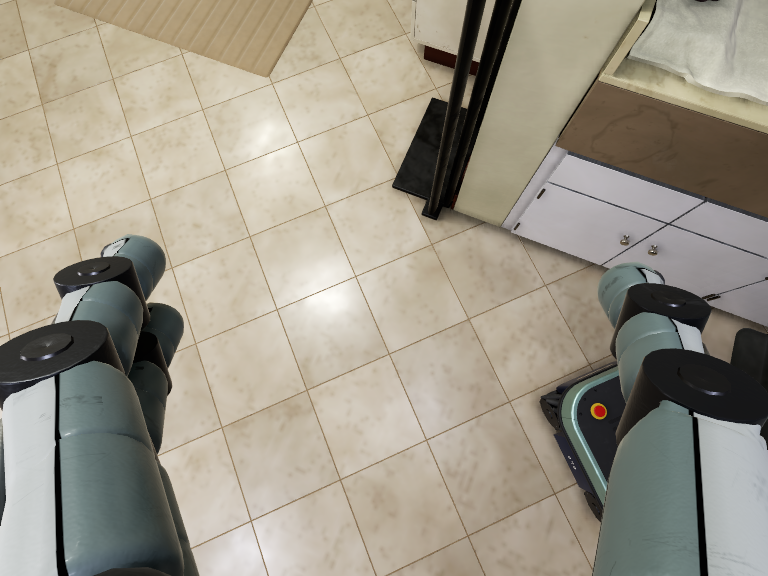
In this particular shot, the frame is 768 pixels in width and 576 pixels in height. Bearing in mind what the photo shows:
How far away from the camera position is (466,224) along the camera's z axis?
167.1 cm

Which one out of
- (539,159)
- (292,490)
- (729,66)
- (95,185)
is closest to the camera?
(729,66)

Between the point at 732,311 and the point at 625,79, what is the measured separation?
1.17 meters

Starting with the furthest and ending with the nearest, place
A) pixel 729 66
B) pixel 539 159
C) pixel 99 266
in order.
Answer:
pixel 539 159 > pixel 729 66 > pixel 99 266

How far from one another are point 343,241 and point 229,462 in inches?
36.52

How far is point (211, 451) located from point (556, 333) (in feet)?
4.43

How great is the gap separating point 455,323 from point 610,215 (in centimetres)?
63.8

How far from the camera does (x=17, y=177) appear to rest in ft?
5.82

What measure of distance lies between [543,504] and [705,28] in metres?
1.40

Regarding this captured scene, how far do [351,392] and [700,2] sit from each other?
141.2 cm

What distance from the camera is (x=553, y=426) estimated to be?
1.43m

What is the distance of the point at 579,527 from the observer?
4.546 feet

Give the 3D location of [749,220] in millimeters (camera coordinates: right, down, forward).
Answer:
(949, -175, 1057)

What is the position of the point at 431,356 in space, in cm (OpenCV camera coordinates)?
(18.0, 25.9, 154.1)

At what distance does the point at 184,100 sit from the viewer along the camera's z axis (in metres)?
1.85

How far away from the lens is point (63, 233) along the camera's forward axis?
1.70 meters

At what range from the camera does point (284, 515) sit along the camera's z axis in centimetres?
141.6

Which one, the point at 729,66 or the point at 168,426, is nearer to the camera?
the point at 729,66

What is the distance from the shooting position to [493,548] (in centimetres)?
137.6

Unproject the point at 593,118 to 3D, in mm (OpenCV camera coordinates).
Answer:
(488, -395, 949)

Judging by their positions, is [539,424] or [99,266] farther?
[539,424]

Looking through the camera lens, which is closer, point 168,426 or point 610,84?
point 610,84

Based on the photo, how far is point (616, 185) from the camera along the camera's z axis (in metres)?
1.14
